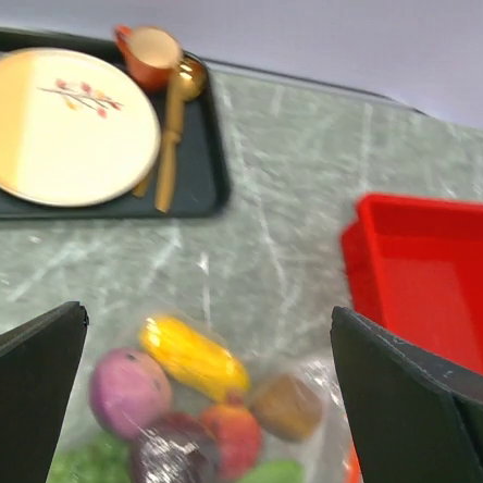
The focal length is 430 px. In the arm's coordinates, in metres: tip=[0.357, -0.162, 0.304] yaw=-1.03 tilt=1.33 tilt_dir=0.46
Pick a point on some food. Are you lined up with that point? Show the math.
Food: pixel (131, 394)
Spot straight below the gripper: (130, 394)
Offset right in the image ~ 0.001 m
Offset up in the image ~ 0.001 m
Image right, in the arm's axes = (cos(yaw), sin(yaw)) = (cos(-1.03), sin(-1.03)) = (0.515, -0.857)
Image up, in the arm's axes = (-sin(yaw), cos(yaw)) = (0.857, 0.515)
Move = offset right * image right + offset up * image up = 0.001 * (0.515, -0.857) + 0.001 * (0.857, 0.515) = (0.001, 0.000) m
Target = tip + move = (0.357, -0.162) + (0.001, 0.000) = (0.358, -0.162) m
Distance to move = sqrt(0.001**2 + 0.000**2) = 0.001 m
Lined up (within 0.02 m)? 0.001 < 0.02, so yes
